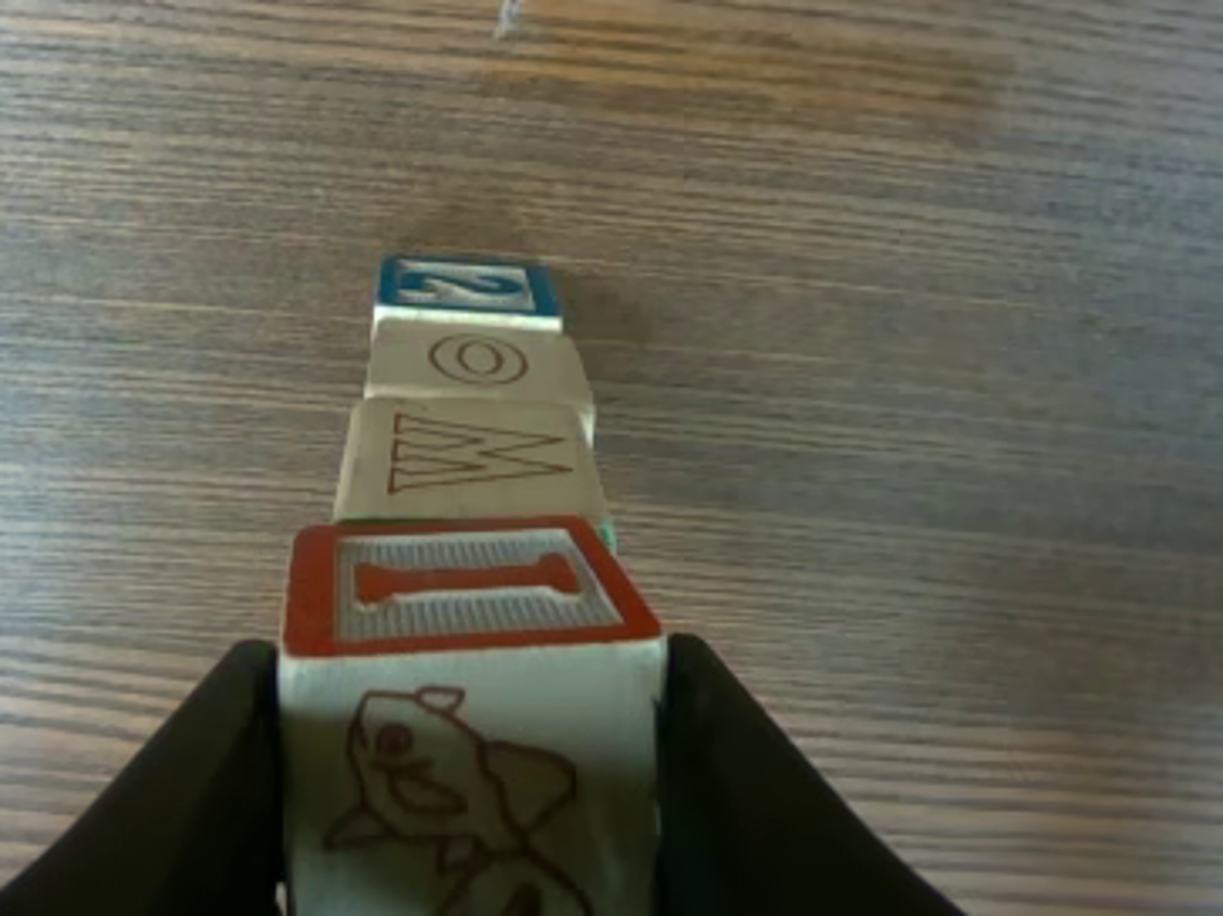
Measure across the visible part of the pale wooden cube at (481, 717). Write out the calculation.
Physical size ≈ 2.8 cm
Endpoints: (281, 717), (651, 717)
Size in the image = 651 − 281 = 370 px
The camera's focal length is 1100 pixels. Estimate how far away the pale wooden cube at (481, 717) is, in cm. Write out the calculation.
Depth = focal length × physical size / size in the image = 1100 × 2.8 / 370 = 8.3 cm
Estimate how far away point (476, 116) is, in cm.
18.8
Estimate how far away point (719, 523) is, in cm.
21.5
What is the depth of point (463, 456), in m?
0.126
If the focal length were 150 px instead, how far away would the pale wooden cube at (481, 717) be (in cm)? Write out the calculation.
Depth = focal length × physical size / size in the image = 150 × 2.8 / 370 = 1.1 cm
